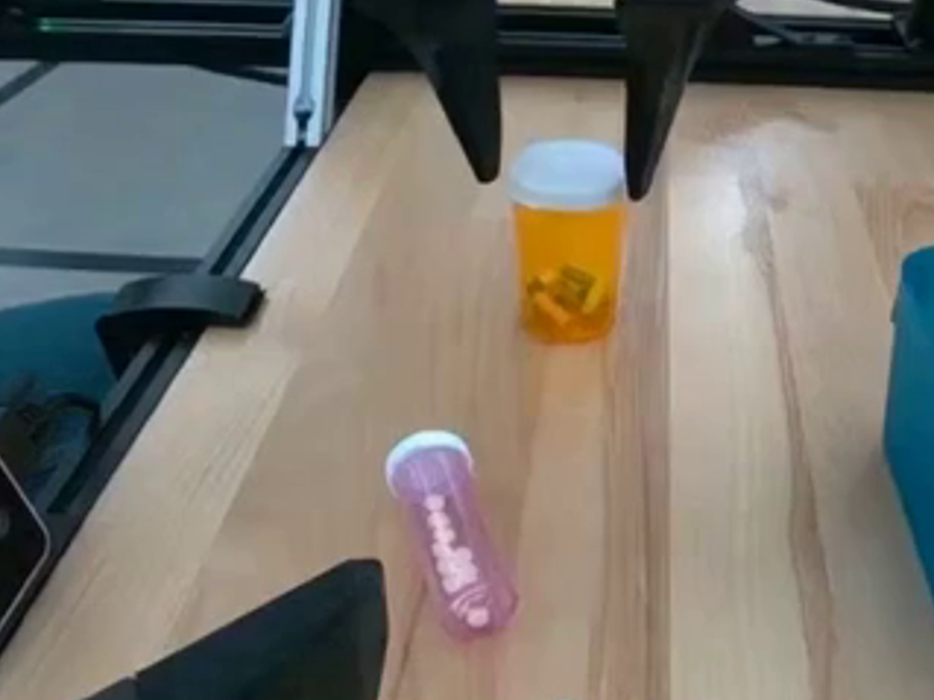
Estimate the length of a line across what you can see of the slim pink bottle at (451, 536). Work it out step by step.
Actual size ≈ 6.5 cm
Edges: (416, 432), (483, 632)
Size in pixels = √((483 - 416)² + (632 - 432)²) = 211 px
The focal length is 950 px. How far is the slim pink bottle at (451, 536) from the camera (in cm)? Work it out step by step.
Depth = focal length · actual size / size in pixels = 950 · 6.5 / 211 = 29.3 cm
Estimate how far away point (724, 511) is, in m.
0.305
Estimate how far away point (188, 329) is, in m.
0.376
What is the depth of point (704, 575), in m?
0.285
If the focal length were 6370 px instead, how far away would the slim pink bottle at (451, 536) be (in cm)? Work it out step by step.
Depth = focal length · actual size / size in pixels = 6370 · 6.5 / 211 = 196.2 cm
